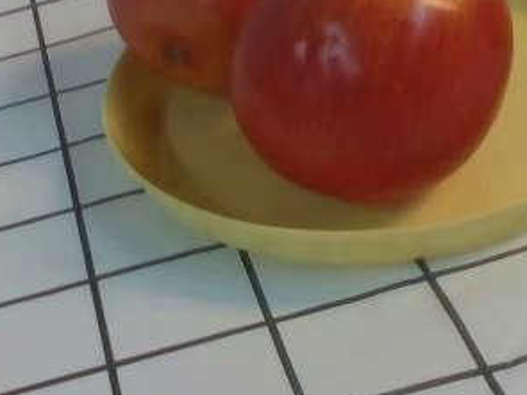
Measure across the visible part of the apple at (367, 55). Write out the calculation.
Actual span ~ 7.5 cm
Edges: (248, 16), (500, 100)
Span in the image = sqrt((500 - 248)**2 + (100 - 16)**2) = 266 px
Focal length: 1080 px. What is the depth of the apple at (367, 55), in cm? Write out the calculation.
Depth = focal length * actual span / span in the image = 1080 * 7.5 / 266 = 30.5 cm
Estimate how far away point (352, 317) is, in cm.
30.8
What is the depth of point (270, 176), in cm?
35.8
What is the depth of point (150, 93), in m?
0.395
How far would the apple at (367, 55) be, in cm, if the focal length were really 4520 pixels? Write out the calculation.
Depth = focal length * actual span / span in the image = 4520 * 7.5 / 266 = 127.4 cm
